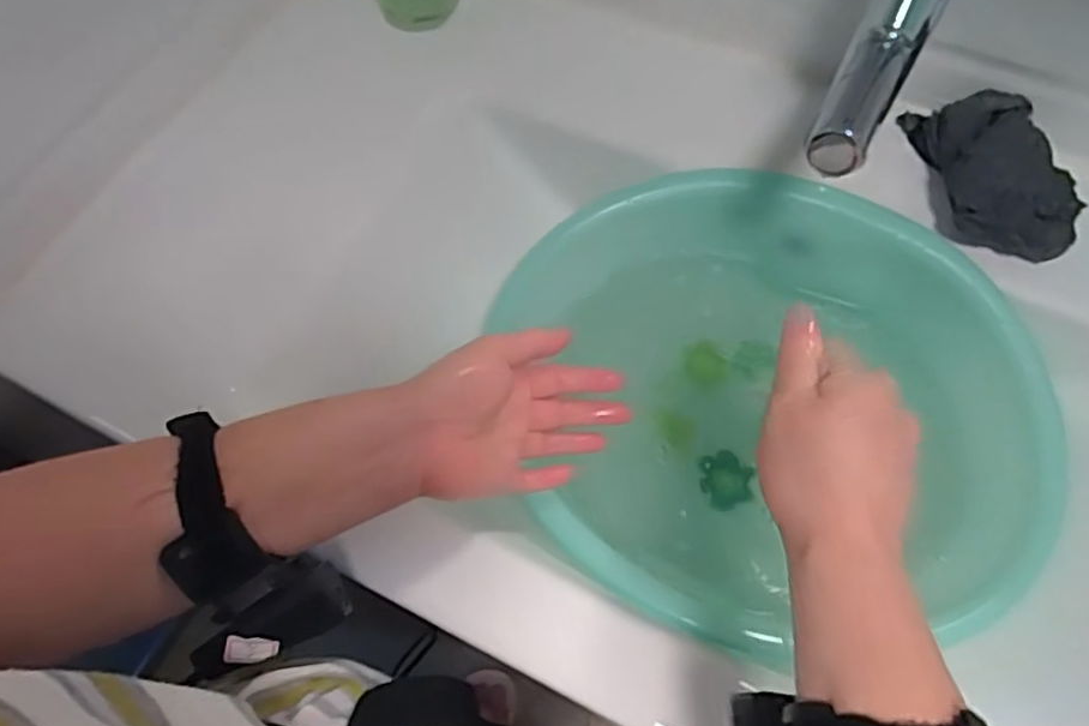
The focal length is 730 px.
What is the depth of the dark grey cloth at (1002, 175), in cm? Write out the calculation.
Opposite edges: (958, 100), (1042, 261)
Actual span ≈ 13.1 cm
Span in pixels = √((1042 - 958)² + (261 - 100)²) = 182 px
Distance from the camera = focal length · actual span / span in pixels = 730 · 13.1 / 182 = 52.5 cm
